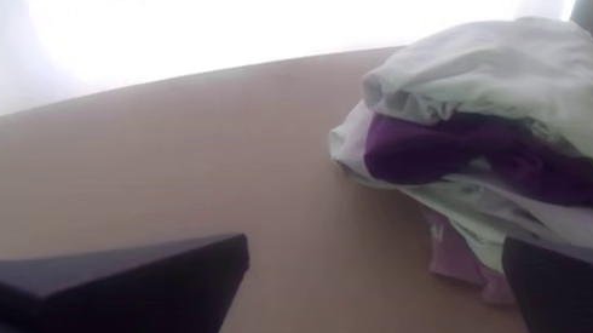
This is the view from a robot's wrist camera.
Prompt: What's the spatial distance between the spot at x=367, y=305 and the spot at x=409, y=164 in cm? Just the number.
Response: 13.8

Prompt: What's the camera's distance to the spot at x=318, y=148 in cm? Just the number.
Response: 48.8

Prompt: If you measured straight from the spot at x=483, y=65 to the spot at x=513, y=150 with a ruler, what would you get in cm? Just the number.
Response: 7.5

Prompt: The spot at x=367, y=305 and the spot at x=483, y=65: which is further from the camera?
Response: spot at x=367, y=305

